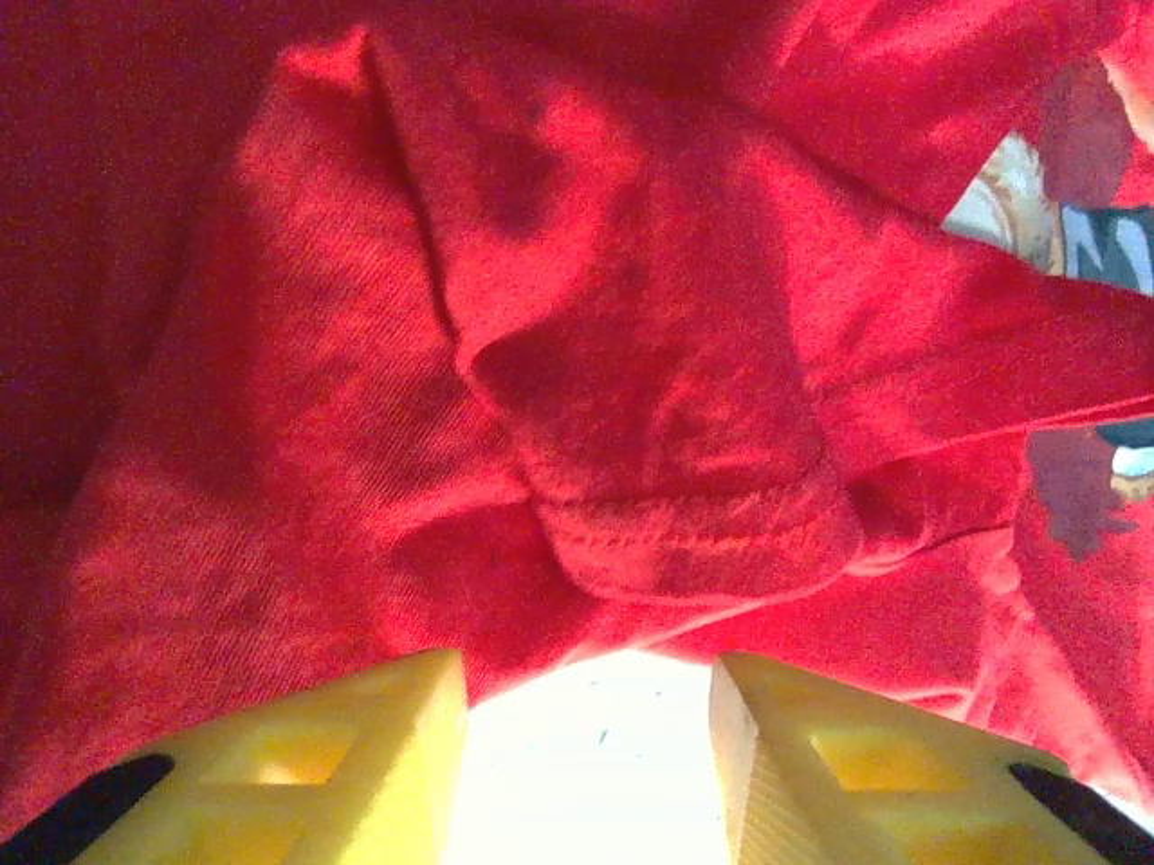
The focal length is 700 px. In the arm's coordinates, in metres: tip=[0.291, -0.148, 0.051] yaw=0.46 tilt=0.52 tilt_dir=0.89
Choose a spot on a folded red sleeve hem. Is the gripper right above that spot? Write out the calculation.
Folded red sleeve hem: pixel (695, 543)
Spot straight below the gripper: (494, 579)
Error right in the picture ≈ 0.031 m
Error up in the picture ≈ 0.007 m
Picture right, in the arm's axes = (cos(yaw), sin(yaw)) = (cos(0.46), sin(0.46)) = (0.896, 0.444)
Picture up, in the arm's axes = (-sin(yaw), cos(yaw)) = (-0.444, 0.896)
Move = error right * picture right + error up * picture up = 0.031 * (0.896, 0.444) + 0.007 * (-0.444, 0.896) = (0.025, 0.020) m
Goal = tip + move = (0.291, -0.148) + (0.025, 0.020) = (0.316, -0.128) m
Distance to move = sqrt(0.025^2 + 0.020^2) = 0.032 m
Lined up (within 0.02 m)? 0.032 >= 0.02, so no
